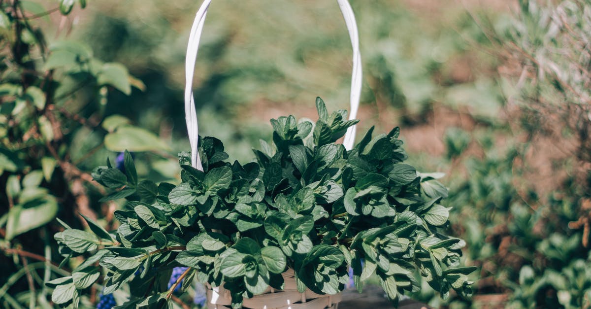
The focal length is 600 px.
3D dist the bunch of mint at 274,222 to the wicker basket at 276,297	0.081 m.
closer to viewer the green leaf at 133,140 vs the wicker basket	The wicker basket.
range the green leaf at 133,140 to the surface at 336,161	0.318 m.
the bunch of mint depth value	0.553 m.
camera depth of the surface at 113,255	0.568 m.
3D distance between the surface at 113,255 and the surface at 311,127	0.228 m.
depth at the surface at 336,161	0.608 m.
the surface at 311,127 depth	0.614 m.
